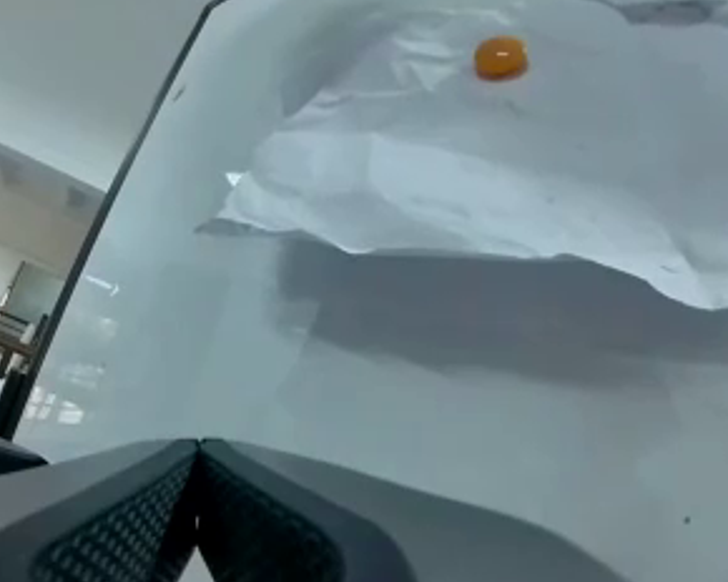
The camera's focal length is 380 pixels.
depth of the orange magnet located at (498, 61)
A: 14.6 centimetres
B: 20.5 centimetres
Answer:
B
depth of the surface at (297, 430)
A: 17.8 centimetres
B: 9.5 centimetres
Answer:
A
If you measured straight from the orange magnet located at (498, 61) to the crumpled paper located at (546, 171) with a ruler, what would you get?
A: 8.0 centimetres
B: 17.2 centimetres
C: 3.7 centimetres
Answer:
A
What's the 3D distance the surface at (171, 237) to the surface at (161, 56)?
A: 198.4 centimetres
B: 136.1 centimetres
C: 289.1 centimetres
D: 421.4 centimetres
Answer:
C
Looking at this photo, is the surface at (74, 370) or the crumpled paper located at (546, 171) farther from where the picture was taken?
A: the crumpled paper located at (546, 171)
B: the surface at (74, 370)
Answer:
B
The surface at (535, 274) or the surface at (171, 237): which one is farther away from the camera?
A: the surface at (535, 274)
B: the surface at (171, 237)
Answer:
B
Which one is farther, camera-wise: the surface at (161, 56) or the surface at (390, 109)?
A: the surface at (161, 56)
B: the surface at (390, 109)
Answer:
A
How far into the scene is the surface at (81, 48), counting from the camera?
A: 187.2 centimetres
B: 87.1 centimetres
C: 40.6 centimetres
D: 18.9 centimetres
Answer:
A
